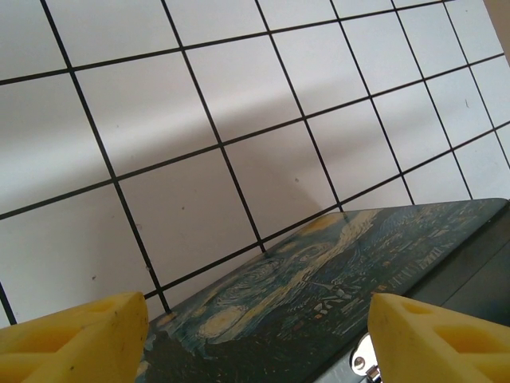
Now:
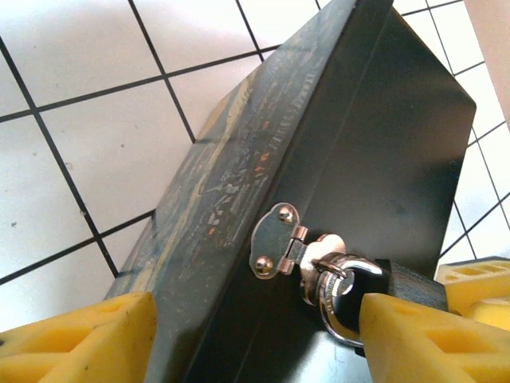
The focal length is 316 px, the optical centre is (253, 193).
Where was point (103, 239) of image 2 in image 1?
[165, 291]
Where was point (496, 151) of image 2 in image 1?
out of view
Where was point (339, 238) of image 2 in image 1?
hidden
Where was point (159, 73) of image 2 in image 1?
[216, 143]
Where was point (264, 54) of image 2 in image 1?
[308, 121]
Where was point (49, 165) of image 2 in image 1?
[123, 226]
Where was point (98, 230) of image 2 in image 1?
[160, 283]
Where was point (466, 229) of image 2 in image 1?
hidden
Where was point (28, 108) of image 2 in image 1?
[109, 178]
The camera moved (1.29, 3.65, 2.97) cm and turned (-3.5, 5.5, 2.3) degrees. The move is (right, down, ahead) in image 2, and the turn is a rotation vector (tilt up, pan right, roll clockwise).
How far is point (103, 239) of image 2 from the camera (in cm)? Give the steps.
In image 1: (165, 291)
Lens distortion: small
Without the rotation = (165, 291) rotated by (3.5, -5.5, -2.3) degrees = (137, 277)
Disparity in y = 277 - 239 = 38 px
Pixels from centre = 277 - 193 = 84 px
Depth = (focal length * move down - pixels from centre * move ahead) / disparity = (316 * 3.65 - 84 * 2.97) / 38 = (1153.4 - 249.48) / 38 = 903.92 / 38 = 23.8 cm
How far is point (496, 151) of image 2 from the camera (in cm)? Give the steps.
In image 1: out of view, so can't triangulate
Estimated depth ~ 47.7 cm
